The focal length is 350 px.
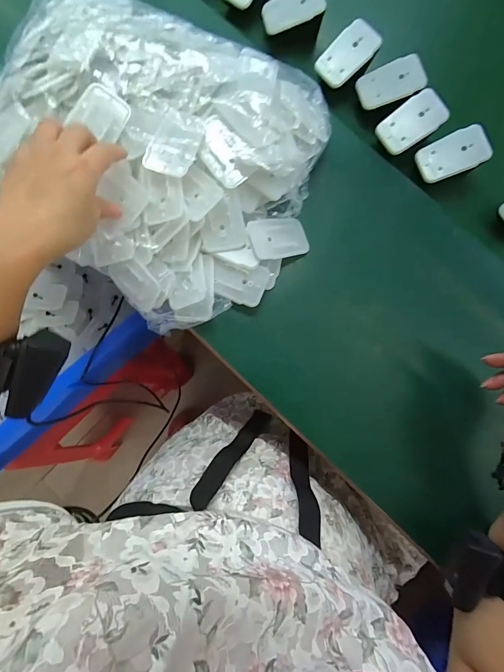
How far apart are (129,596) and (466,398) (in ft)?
1.19

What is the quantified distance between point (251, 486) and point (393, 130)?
41.4 cm

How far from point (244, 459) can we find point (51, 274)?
408 mm

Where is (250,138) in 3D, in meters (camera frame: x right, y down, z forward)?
(-0.001, -0.187, 0.332)

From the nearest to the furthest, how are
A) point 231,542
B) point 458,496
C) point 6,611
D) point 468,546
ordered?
point 6,611 < point 231,542 < point 468,546 < point 458,496

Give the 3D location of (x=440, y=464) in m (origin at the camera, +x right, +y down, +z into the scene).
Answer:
(0.201, 0.136, 0.372)

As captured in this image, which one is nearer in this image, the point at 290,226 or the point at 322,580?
the point at 322,580

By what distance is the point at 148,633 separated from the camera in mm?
139

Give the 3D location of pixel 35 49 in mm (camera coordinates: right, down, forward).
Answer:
(-218, -289, 352)

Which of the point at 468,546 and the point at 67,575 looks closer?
the point at 67,575

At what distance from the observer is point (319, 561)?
0.25 m

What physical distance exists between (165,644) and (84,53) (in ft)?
1.47

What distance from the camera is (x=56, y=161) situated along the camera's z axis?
260mm

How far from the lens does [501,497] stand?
1.167ft

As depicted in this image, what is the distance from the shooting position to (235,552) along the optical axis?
21.3cm

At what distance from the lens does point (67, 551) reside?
17.4 cm

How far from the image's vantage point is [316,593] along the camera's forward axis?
0.696 feet

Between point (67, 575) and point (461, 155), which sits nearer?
point (67, 575)

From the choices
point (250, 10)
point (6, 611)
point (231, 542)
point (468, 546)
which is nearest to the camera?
point (6, 611)

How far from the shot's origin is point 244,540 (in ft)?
0.73

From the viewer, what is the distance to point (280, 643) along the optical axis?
19.2 cm

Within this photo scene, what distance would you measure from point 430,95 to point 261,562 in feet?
1.52

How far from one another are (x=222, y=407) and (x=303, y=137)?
355 millimetres
